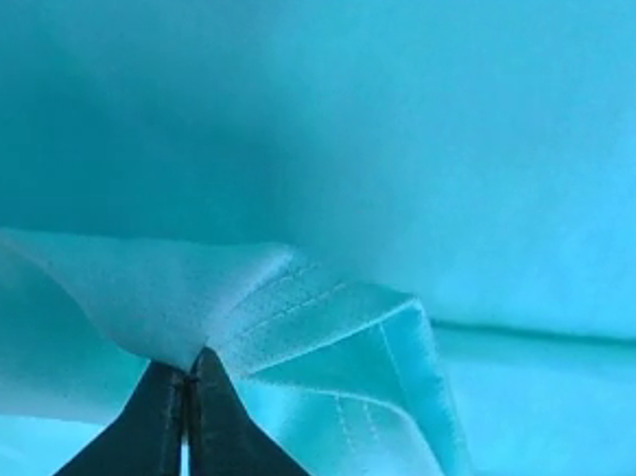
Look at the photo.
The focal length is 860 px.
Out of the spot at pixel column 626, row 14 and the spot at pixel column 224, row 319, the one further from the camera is the spot at pixel column 626, row 14.
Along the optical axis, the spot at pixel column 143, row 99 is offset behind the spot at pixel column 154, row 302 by 3 centimetres.
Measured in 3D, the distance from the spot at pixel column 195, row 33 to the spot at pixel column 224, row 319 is 6 centimetres.
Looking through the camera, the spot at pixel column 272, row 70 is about 19 centimetres away.
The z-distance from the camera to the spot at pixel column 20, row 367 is 15 centimetres.
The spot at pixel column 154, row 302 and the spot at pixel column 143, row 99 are 5 centimetres apart.
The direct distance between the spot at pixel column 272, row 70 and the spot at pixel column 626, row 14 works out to 10 centimetres.
